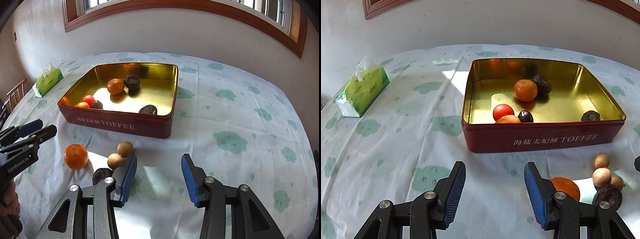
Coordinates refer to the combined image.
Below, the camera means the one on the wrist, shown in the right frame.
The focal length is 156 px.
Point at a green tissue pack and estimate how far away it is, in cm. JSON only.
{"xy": [363, 90], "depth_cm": 24.7}
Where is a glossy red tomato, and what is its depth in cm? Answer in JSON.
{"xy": [503, 111], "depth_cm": 21.3}
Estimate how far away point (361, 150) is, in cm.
19.3
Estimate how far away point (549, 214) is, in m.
0.066
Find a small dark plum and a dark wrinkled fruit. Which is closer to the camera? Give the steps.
Small dark plum: at (525, 116), depth ≈ 21.1 cm
Dark wrinkled fruit: at (542, 84), depth ≈ 26.4 cm
Comparison: 21.1 < 26.4
Answer: small dark plum
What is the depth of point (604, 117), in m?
0.232
